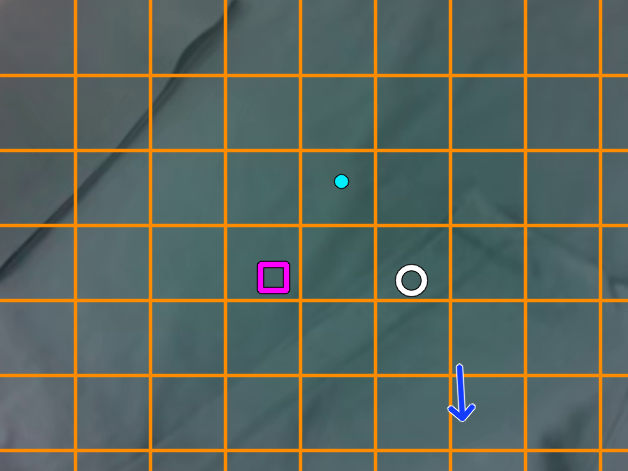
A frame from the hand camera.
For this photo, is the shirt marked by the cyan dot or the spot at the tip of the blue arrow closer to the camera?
The spot at the tip of the blue arrow

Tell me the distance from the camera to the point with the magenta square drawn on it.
Roughly 329 millimetres

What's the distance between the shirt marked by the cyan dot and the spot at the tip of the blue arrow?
Roughly 121 millimetres

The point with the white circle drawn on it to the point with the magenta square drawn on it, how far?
Roughly 59 millimetres

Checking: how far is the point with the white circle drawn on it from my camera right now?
Roughly 319 millimetres

